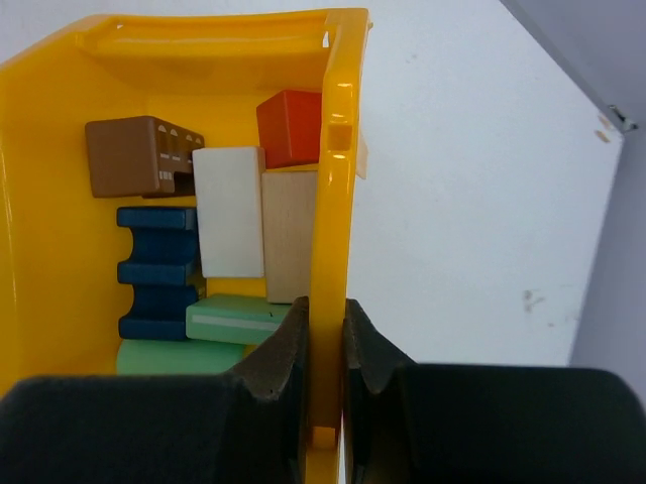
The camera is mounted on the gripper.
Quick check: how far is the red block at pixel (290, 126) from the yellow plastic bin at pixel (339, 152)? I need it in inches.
Close to 2.8 inches.
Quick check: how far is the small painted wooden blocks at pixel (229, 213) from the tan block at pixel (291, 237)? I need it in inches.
Close to 1.2 inches.
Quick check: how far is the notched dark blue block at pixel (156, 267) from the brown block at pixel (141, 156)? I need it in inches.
Close to 2.0 inches.
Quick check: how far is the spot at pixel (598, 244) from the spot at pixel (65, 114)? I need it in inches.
Close to 19.4 inches.
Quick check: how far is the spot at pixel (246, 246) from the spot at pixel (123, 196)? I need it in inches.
Close to 2.1 inches.
